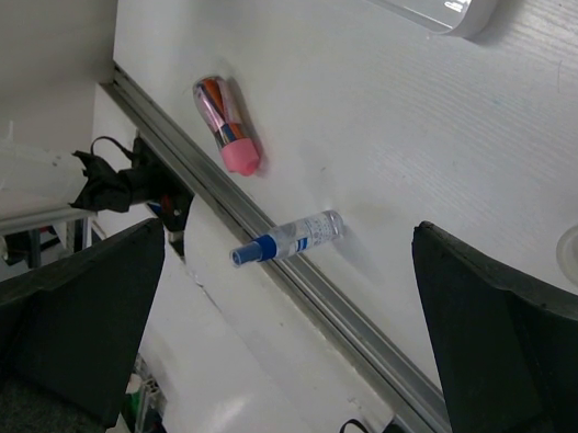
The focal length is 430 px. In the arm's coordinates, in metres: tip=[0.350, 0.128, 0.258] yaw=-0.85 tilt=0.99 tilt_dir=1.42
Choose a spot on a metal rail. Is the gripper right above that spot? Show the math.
Metal rail: pixel (417, 402)
Spot straight below the gripper: (527, 160)
Offset right in the picture: about -0.088 m
Offset up in the picture: about -0.257 m
Picture right, in the arm's axes = (cos(yaw), sin(yaw)) = (cos(-0.85), sin(-0.85)) = (0.660, -0.751)
Picture up, in the arm's axes = (-sin(yaw), cos(yaw)) = (0.751, 0.660)
Move = offset right * picture right + offset up * picture up = -0.088 * (0.660, -0.751) + (-0.257) * (0.751, 0.660) = (-0.251, -0.104) m
Target = tip + move = (0.350, 0.128) + (-0.251, -0.104) = (0.099, 0.024) m
Length of the move = sqrt((-0.251)^2 + (-0.104)^2) = 0.272 m
Lined up (within 0.02 m)? 0.272 >= 0.02, so no
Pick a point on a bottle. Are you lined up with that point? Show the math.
Bottle: pixel (287, 240)
Spot straight below the gripper: (527, 160)
Offset right in the picture: about -0.184 m
Offset up in the picture: about -0.087 m
Picture right, in the arm's axes = (cos(yaw), sin(yaw)) = (cos(-0.85), sin(-0.85)) = (0.660, -0.751)
Picture up, in the arm's axes = (-sin(yaw), cos(yaw)) = (0.751, 0.660)
Move = offset right * picture right + offset up * picture up = -0.184 * (0.660, -0.751) + (-0.087) * (0.751, 0.660) = (-0.187, 0.081) m
Target = tip + move = (0.350, 0.128) + (-0.187, 0.081) = (0.163, 0.209) m
Length of the move = sqrt((-0.187)^2 + 0.081^2) = 0.204 m
Lined up (within 0.02 m)? 0.204 >= 0.02, so no
